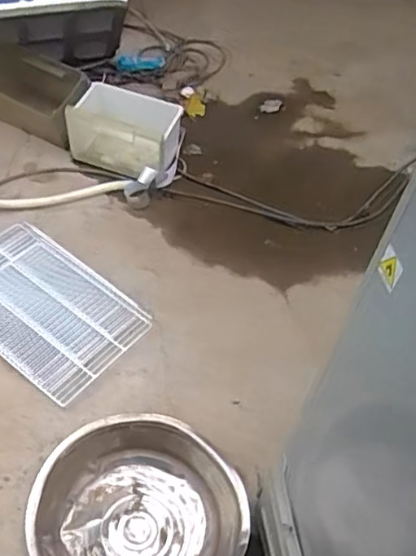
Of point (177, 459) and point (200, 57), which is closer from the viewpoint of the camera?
point (177, 459)

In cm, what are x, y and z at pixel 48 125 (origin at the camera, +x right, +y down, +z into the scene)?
(-60.6, -57.4, 221.2)

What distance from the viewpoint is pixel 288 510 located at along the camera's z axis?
113.2cm

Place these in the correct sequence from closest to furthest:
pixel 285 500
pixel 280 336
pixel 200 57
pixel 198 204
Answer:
1. pixel 285 500
2. pixel 280 336
3. pixel 198 204
4. pixel 200 57

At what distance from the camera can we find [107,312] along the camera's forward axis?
1.699 meters

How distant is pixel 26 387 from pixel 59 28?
1.636 m

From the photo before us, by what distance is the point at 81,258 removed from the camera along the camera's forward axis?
1.894m

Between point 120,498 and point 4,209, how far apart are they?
1.092 m

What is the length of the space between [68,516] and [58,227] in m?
1.004

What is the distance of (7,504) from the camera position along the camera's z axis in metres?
1.310

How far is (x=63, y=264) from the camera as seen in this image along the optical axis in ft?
5.975

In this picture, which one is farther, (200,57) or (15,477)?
(200,57)

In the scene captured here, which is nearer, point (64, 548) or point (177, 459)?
point (64, 548)

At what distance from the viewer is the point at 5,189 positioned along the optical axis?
6.538 feet

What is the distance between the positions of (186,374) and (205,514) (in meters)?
0.431

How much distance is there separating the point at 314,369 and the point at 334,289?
0.335 meters

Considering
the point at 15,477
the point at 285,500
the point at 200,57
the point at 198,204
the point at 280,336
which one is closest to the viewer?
the point at 285,500

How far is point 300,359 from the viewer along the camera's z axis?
1.674 m

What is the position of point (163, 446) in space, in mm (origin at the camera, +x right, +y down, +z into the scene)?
(-106, 401, 1351)

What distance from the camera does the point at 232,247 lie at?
6.721 ft

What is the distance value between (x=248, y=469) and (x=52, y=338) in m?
0.661

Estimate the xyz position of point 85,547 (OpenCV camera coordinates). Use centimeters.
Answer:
(-27.7, 61.3, 126.4)

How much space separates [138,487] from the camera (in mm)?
1378
